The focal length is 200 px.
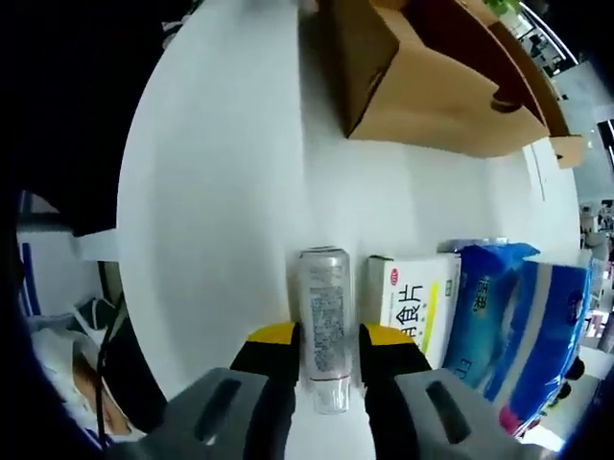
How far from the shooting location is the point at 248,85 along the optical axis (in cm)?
12.8

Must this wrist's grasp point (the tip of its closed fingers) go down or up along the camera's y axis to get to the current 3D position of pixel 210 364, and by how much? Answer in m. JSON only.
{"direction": "down", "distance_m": 0.052}

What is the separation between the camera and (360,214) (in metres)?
0.137

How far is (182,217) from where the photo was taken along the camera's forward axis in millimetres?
121

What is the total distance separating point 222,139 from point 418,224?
16.2 cm

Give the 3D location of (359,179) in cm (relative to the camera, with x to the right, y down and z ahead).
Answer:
(2.6, -3.8, 13.8)

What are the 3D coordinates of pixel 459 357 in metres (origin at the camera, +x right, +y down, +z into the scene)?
(0.107, 0.097, 0.108)

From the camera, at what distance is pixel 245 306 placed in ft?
0.415

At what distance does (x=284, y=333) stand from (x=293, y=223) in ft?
0.228

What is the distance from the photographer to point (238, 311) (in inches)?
4.96

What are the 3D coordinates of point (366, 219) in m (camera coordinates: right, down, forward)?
(0.030, -0.010, 0.138)

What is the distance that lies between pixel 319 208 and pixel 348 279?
0.050 meters

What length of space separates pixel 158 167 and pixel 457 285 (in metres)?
0.246

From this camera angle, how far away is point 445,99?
0.244ft

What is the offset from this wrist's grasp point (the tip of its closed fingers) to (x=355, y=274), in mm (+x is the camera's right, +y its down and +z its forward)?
(12, -27, 9)

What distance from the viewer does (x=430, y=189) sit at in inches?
5.71

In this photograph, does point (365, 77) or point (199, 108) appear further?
point (199, 108)

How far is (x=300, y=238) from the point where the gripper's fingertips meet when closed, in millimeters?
58

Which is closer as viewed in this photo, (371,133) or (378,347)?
(378,347)

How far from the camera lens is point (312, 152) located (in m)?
0.134

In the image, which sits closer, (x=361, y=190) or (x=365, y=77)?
(x=365, y=77)

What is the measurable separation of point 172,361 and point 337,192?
205 millimetres

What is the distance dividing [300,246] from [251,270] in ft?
0.121

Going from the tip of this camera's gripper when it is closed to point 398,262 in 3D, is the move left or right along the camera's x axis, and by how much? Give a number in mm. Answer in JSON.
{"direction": "right", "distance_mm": 34}

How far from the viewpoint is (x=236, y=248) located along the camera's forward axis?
0.127 metres
